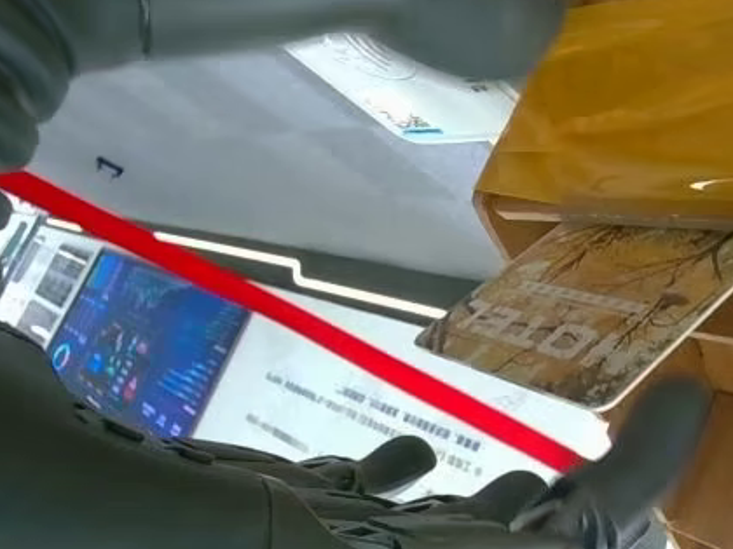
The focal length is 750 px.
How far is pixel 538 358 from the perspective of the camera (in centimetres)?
12.5

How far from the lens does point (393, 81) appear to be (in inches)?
9.55

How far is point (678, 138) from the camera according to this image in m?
0.146

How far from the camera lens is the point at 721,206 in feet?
0.429

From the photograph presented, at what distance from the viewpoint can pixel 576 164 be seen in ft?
0.546

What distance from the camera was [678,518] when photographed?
0.774 ft

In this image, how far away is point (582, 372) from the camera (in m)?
0.116

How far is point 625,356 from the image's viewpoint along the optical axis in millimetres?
114
